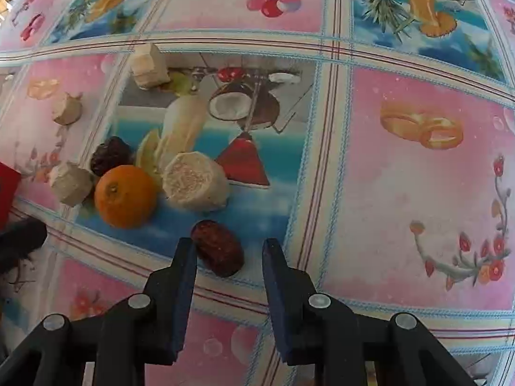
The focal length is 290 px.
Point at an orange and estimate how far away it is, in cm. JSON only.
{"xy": [126, 193], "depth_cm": 13.0}
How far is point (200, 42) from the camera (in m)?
0.18
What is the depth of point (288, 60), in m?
0.16
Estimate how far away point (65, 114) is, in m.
0.18
